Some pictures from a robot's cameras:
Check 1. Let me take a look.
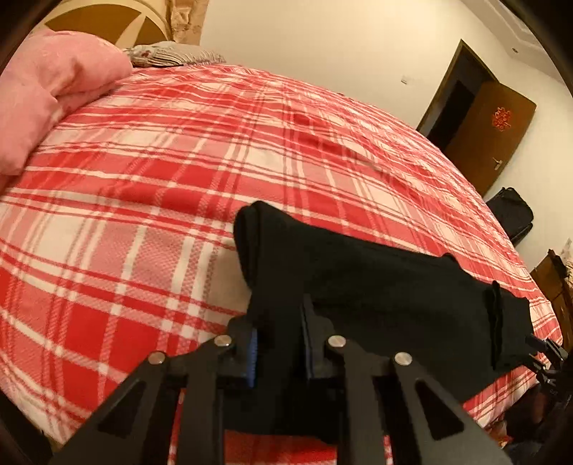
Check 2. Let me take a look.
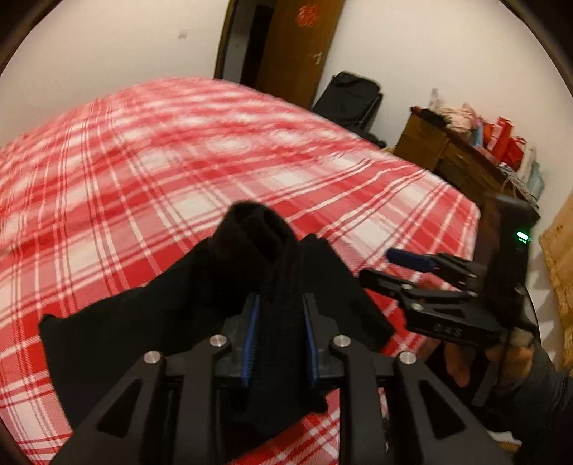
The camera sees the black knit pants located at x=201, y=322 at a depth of 0.15m.
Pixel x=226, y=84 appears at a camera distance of 0.92m.
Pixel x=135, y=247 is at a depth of 0.22m.
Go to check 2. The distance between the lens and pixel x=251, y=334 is 0.08m.
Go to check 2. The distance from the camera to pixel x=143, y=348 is 0.13m.
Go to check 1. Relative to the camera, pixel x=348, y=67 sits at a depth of 1.55m.
